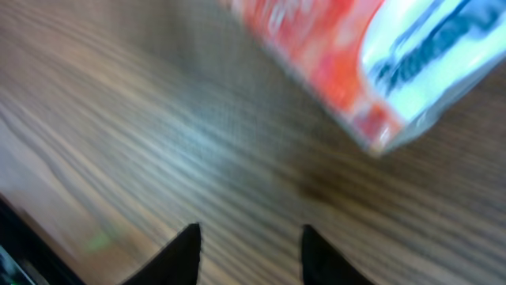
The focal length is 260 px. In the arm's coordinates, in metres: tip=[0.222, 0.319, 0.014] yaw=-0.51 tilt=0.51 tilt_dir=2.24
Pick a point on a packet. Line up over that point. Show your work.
Packet: at (389, 58)
Going straight down, the gripper lands at: (277, 205)
Error right in the image ≈ 0.038 m
Error up in the image ≈ 0.060 m
Image right, in the arm's axes = (cos(yaw), sin(yaw)) = (cos(-0.51), sin(-0.51)) = (0.873, -0.488)
Image up, in the arm's axes = (-sin(yaw), cos(yaw)) = (0.488, 0.873)
Move = error right * image right + error up * image up = 0.038 * (0.873, -0.488) + 0.060 * (0.488, 0.873) = (0.062, 0.034) m
Goal = tip + move = (0.222, 0.319) + (0.062, 0.034) = (0.284, 0.353) m
Length of the move = sqrt(0.062^2 + 0.034^2) = 0.071 m
Lined up before moving (within 0.02 m)? 0.071 >= 0.02, so no
